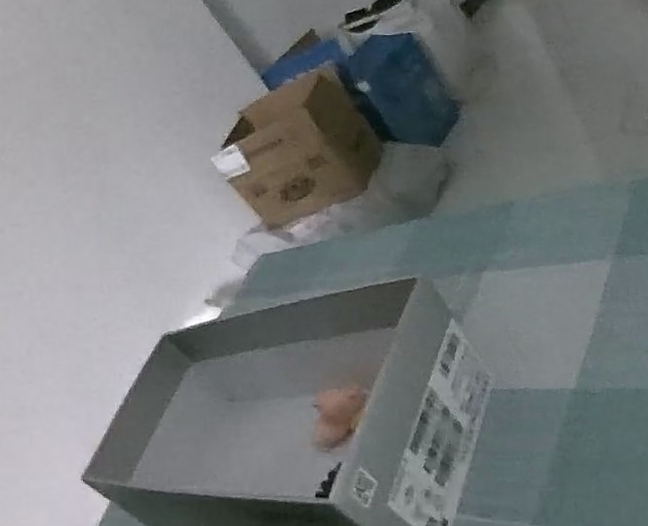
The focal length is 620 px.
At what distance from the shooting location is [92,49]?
1.150m

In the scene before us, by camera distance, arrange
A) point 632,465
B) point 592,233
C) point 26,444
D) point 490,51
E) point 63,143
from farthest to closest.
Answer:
point 490,51
point 63,143
point 26,444
point 592,233
point 632,465

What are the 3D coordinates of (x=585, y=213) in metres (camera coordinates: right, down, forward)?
(0.131, -0.028, 0.295)

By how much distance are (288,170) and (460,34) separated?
69.5 cm

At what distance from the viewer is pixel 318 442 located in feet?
0.919

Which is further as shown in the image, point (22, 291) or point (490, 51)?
point (490, 51)

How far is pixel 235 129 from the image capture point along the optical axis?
129.4cm

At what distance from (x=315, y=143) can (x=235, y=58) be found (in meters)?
0.393

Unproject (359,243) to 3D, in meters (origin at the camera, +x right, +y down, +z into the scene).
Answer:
(0.023, -0.013, 0.418)

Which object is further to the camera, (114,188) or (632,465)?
(114,188)

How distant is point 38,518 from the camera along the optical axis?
981 millimetres

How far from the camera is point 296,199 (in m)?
1.259

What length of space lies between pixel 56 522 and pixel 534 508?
3.490 ft

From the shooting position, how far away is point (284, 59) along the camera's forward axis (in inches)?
55.23

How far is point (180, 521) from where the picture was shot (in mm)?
259

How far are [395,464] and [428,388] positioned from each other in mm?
33

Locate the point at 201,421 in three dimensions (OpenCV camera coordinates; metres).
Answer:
(-0.073, 0.088, 0.346)

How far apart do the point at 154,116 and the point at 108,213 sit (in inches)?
8.92

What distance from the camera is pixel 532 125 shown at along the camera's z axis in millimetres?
1290

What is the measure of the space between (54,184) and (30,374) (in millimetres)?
340

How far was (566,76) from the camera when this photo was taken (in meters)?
1.392

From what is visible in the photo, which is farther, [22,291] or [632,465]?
[22,291]

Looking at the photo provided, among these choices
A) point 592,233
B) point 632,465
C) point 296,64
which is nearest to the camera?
point 632,465
